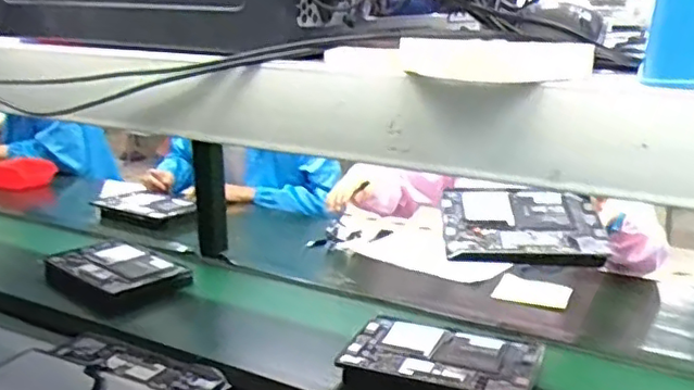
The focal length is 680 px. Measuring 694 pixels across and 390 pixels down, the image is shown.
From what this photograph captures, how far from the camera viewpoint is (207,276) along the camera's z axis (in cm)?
130.0

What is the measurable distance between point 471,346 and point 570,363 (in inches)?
8.61

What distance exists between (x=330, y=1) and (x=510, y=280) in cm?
91.8

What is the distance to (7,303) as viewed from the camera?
133.5 centimetres

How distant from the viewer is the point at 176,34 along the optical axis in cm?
43.6

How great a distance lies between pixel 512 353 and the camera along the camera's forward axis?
96.0cm

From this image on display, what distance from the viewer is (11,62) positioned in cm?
50.9

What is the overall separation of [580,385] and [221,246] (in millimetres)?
723

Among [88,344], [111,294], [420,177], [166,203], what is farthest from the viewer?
[166,203]

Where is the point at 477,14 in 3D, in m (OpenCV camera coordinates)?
(0.075, -0.104, 0.394)

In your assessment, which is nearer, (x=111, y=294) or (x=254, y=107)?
(x=254, y=107)

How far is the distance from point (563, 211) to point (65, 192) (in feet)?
5.788

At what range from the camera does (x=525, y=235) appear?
1064mm

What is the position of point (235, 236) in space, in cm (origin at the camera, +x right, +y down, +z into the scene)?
(-25.3, 9.3, 154.5)

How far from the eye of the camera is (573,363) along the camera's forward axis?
1088 millimetres

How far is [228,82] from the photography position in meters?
0.395

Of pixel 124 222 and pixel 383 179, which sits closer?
pixel 383 179

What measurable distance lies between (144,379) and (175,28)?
60.3 centimetres

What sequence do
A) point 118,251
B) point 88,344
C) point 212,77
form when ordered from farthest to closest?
1. point 118,251
2. point 88,344
3. point 212,77

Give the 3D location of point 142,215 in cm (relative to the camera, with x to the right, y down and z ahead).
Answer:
(-50.9, 5.1, 170.2)

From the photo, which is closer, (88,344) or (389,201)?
(88,344)

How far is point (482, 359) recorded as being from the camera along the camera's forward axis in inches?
37.23

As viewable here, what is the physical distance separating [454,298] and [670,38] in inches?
42.83
